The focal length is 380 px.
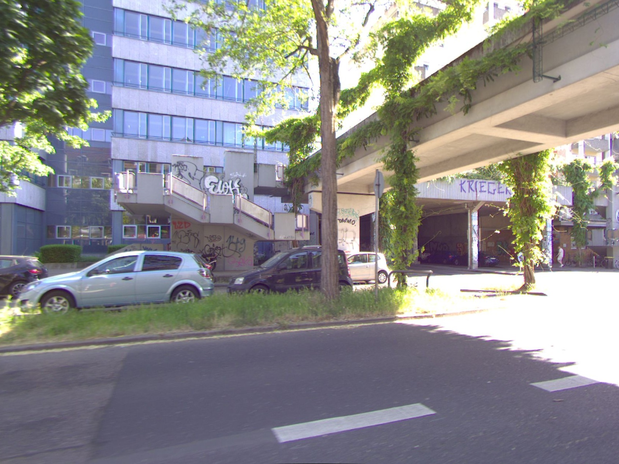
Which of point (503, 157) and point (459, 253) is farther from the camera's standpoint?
point (459, 253)

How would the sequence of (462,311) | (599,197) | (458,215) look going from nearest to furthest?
(462,311) < (599,197) < (458,215)

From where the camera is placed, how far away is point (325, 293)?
8.40m

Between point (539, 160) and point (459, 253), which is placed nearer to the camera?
point (539, 160)

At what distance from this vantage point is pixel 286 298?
7.98m

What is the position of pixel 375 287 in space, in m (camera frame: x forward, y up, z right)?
(8.78, -1.24, 1.54)

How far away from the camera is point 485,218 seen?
125ft

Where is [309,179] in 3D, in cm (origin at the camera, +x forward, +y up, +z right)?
(2172, 288, 5)

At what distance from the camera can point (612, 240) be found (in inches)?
1152

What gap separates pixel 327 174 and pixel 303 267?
2833 mm

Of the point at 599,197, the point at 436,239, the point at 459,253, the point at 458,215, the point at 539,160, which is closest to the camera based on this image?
the point at 539,160

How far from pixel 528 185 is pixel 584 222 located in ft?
75.0

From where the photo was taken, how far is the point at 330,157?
855cm

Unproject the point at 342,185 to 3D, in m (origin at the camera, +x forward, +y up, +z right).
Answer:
(22.11, 2.60, 1.98)

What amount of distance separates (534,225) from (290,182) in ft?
42.4

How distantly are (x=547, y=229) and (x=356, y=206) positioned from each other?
18781 millimetres

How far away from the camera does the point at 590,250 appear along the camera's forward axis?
36354 millimetres

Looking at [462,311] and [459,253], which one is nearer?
[462,311]

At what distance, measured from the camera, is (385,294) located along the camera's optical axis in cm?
889

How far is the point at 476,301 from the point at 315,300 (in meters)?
4.21

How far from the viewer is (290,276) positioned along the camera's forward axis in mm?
9972

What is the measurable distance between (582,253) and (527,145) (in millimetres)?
31029

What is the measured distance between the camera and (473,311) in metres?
8.77
